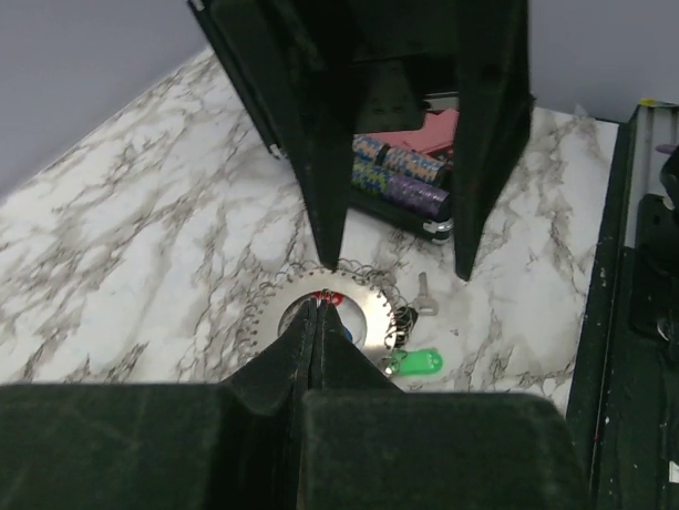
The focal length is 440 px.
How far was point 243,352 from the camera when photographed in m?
0.41

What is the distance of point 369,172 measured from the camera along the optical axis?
19.60 inches

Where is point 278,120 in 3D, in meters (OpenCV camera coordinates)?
(-0.026, -0.057, 0.183)

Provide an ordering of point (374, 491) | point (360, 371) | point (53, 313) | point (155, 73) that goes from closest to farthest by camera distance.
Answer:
1. point (374, 491)
2. point (360, 371)
3. point (53, 313)
4. point (155, 73)

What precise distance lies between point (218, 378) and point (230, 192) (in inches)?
9.92

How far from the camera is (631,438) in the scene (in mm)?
350

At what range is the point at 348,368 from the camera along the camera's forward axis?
9.0 cm

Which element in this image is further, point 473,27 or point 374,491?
point 473,27

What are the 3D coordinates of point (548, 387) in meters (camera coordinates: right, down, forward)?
(0.184, 0.116, 0.378)

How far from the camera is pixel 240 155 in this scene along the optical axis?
0.60 meters

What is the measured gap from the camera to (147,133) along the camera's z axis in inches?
25.52

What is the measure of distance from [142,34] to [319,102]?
0.66m

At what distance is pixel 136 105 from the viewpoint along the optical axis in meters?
0.70

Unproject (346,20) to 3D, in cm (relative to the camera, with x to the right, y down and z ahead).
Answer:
(0.3, -9.3, 17.2)

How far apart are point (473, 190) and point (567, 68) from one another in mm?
612

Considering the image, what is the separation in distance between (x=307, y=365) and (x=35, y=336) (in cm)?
46.1

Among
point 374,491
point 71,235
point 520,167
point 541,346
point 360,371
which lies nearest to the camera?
point 374,491

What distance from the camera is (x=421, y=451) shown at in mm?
31

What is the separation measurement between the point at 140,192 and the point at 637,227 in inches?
23.78

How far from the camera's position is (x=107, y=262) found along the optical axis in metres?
0.49

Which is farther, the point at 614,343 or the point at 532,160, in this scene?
the point at 532,160

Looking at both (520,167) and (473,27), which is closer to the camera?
(473,27)
